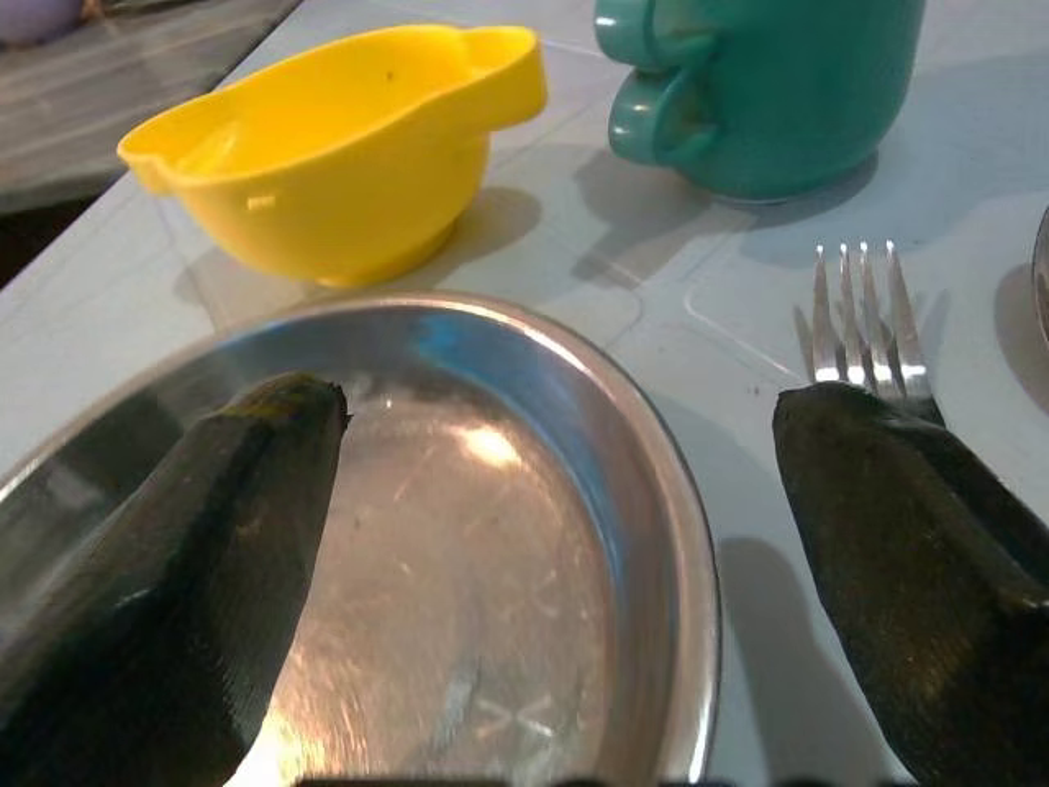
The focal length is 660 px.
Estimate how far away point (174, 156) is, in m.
0.233
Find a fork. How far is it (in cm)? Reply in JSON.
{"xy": [876, 359], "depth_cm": 14.3}
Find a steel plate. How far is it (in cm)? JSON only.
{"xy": [512, 614], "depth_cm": 12.5}
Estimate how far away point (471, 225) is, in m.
0.237
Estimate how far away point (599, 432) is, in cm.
12.8
